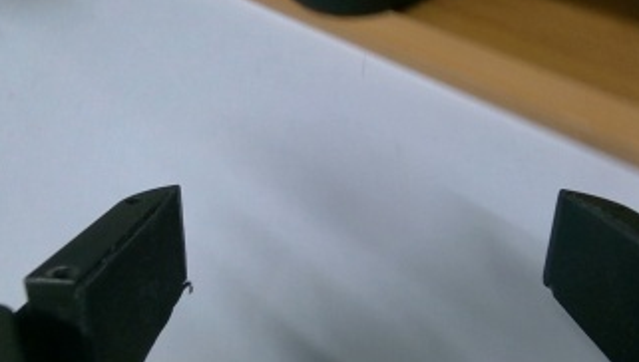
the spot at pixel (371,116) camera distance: 0.178 m
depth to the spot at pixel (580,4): 0.200 m
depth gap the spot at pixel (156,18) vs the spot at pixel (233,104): 0.043 m
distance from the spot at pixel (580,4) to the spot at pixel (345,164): 0.140 m
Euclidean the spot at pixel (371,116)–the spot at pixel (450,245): 0.063 m
